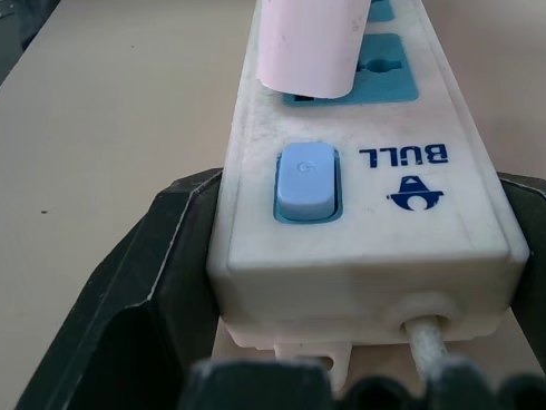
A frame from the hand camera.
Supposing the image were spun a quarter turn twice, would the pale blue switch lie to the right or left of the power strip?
right
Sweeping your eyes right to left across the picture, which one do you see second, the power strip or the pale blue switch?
the pale blue switch
